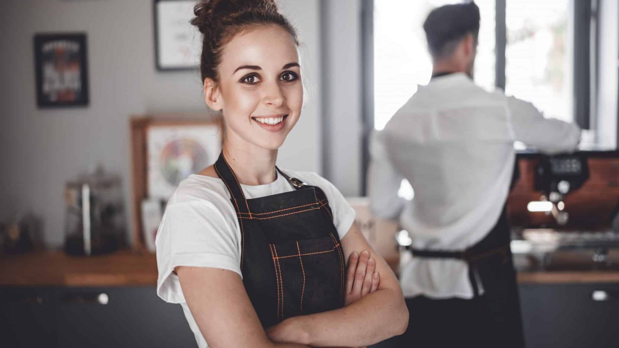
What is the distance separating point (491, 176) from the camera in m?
1.87

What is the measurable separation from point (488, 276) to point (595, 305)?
2.09ft

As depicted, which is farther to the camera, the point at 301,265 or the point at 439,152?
the point at 439,152

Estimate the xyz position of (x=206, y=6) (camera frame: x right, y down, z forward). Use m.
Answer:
(-0.22, -0.37, 1.17)

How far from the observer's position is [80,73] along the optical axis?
2584 millimetres

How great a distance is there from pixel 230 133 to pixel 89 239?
1607 mm

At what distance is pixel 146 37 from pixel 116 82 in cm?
27

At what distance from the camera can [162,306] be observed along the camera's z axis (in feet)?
7.16

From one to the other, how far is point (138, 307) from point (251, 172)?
1310mm

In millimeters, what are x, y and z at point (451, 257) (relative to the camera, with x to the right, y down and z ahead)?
(522, 307, 1957)

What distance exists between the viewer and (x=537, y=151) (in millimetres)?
2352

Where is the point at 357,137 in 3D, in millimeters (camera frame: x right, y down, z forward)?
(268, -207, 2984)

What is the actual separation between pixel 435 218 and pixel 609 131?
5.53ft

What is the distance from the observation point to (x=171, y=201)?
3.31 feet

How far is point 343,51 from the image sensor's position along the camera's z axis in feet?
9.69

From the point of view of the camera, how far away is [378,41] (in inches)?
122

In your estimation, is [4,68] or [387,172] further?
[4,68]

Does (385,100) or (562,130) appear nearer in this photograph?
(562,130)

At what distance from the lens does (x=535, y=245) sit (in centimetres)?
221

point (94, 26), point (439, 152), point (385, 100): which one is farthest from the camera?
point (385, 100)

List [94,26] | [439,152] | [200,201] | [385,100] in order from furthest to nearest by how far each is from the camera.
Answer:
1. [385,100]
2. [94,26]
3. [439,152]
4. [200,201]

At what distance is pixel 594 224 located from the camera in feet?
8.01

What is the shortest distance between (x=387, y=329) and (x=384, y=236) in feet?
4.42
